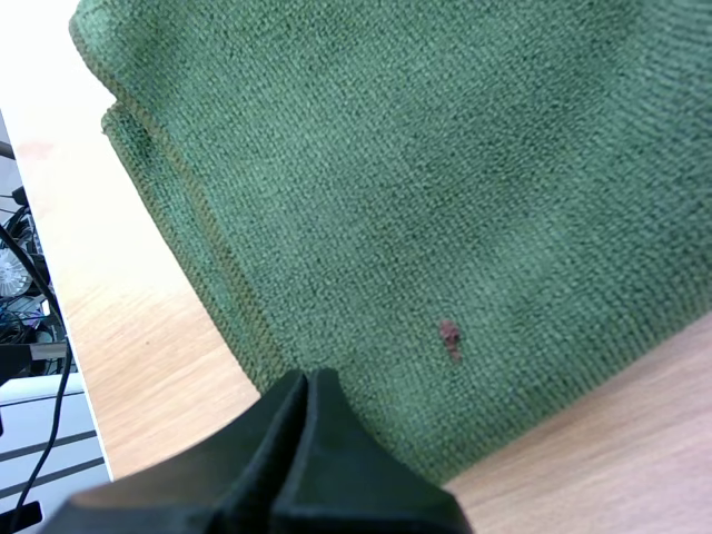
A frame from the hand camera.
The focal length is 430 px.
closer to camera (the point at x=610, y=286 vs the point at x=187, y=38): the point at x=610, y=286
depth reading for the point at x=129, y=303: 0.169m
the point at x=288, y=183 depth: 0.131m
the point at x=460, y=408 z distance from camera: 0.109m
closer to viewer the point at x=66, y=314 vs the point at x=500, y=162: the point at x=500, y=162
